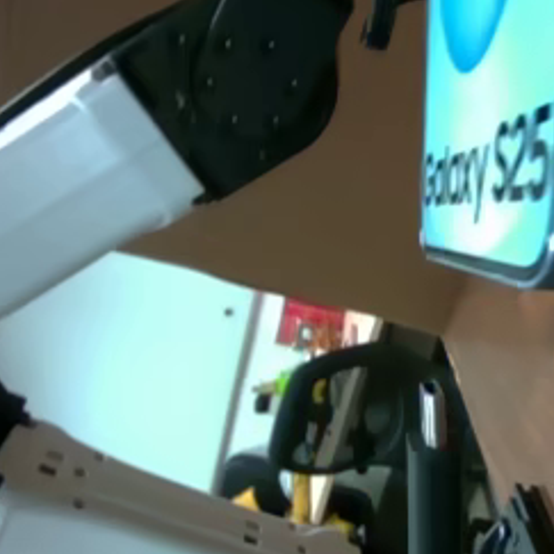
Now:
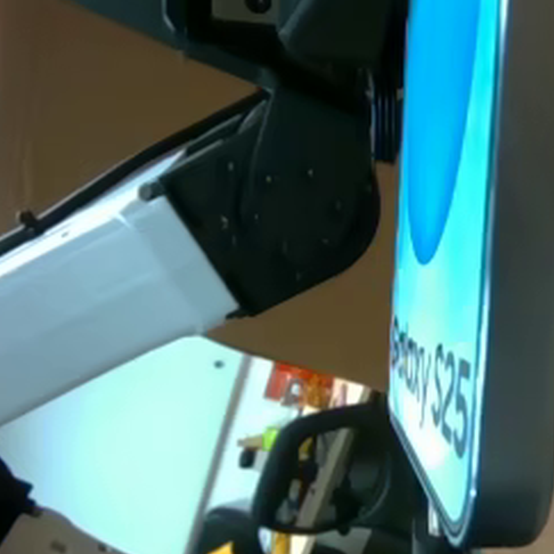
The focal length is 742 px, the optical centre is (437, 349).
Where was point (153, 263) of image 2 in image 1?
[112, 144]
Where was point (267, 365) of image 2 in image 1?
[277, 309]
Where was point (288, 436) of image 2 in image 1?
[300, 378]
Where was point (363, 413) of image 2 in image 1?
[375, 351]
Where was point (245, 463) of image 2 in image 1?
[260, 409]
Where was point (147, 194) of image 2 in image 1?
[99, 75]
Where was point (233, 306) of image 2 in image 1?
[199, 190]
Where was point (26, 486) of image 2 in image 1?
[19, 400]
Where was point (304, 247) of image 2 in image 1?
[262, 119]
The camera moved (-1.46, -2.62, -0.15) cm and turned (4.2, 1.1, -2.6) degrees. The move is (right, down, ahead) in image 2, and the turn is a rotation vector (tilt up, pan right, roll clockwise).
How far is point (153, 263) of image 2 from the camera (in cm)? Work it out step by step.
Match in image 1: (112, 144)
Lens distortion: small
With the camera's turn undone = (112, 144) rotated by (-4.2, -1.1, 2.6) degrees = (109, 185)
Shift in y = 185 - 263 = -78 px
Pixels from centre = 185 - 349 = -164 px
Depth = (focal length * move down - pixels from centre * move ahead) / shift = (742 * (-2.62) - (-164) * (-0.15)) / (-78) = (-1944.04 - 24.6) / (-78) = -1968.64 / (-78) = 25.2 cm
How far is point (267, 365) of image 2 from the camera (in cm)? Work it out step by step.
Match in image 1: (277, 309)
Lens distortion: small
With the camera's turn undone = (277, 309) rotated by (-4.2, -1.1, 2.6) degrees = (263, 356)
Shift in y = 356 - 365 = -9 px, too small to triangulate
Depth: about 239.6 cm
